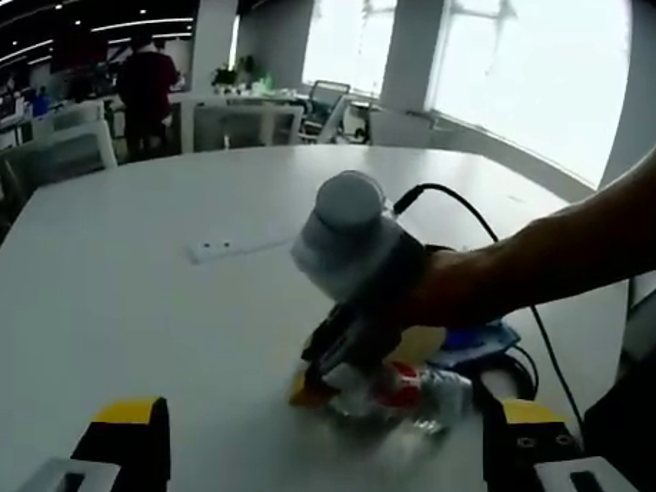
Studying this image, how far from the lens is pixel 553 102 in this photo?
1.66 m

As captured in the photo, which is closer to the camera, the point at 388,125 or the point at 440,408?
the point at 440,408

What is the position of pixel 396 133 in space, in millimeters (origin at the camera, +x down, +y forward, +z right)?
(-655, 1647, 391)

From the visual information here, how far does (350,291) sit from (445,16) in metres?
3.19

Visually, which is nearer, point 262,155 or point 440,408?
point 440,408

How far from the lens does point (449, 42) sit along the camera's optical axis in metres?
2.31

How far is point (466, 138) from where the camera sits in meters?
2.45

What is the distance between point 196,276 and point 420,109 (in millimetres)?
2993

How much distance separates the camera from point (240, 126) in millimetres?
1195

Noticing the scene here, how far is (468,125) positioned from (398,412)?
2797 millimetres

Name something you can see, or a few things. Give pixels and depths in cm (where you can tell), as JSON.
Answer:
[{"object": "black cable", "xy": [470, 203]}, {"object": "round white table", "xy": [142, 311], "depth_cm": 33.8}, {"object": "white power strip", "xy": [236, 243], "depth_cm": 47.5}, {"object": "clear plastic bottle", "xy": [402, 396]}, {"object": "blue packet", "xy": [482, 341], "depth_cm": 31.8}]

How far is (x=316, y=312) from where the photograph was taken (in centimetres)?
36.7

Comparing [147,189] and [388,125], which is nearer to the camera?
[147,189]

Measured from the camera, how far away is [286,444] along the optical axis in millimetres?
228

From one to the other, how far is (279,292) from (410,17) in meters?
3.33

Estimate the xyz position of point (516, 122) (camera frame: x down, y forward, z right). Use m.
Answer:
(-1.060, 2.028, 1.560)

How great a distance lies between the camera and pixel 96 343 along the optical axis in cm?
28.1

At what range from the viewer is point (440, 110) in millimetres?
2694
